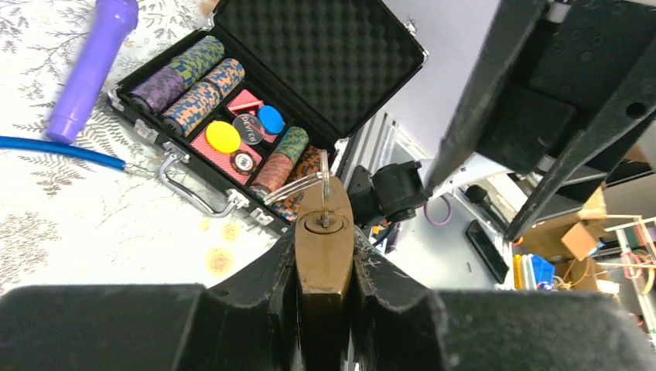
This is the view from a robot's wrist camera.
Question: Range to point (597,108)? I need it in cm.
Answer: Roughly 16.9 cm.

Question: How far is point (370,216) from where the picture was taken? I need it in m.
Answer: Roughly 0.561 m.

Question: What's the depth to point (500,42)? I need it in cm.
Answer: Roughly 17.9 cm.

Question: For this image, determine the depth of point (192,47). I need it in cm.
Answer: Roughly 48.3 cm.

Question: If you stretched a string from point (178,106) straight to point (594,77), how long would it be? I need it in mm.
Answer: Roughly 423 mm.

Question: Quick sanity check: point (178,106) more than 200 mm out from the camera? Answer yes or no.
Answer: Yes.

